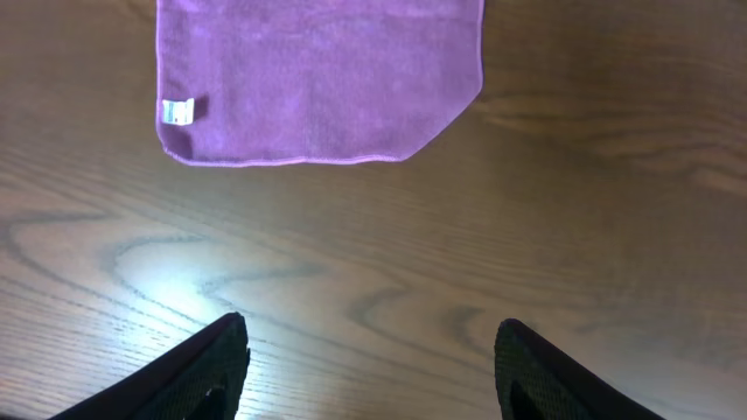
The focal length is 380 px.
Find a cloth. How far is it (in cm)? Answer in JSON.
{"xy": [325, 81], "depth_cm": 35.8}
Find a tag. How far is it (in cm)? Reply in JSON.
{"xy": [177, 110], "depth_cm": 34.3}
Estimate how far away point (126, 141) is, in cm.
34.7
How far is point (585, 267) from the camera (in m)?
0.375
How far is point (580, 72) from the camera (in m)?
0.374
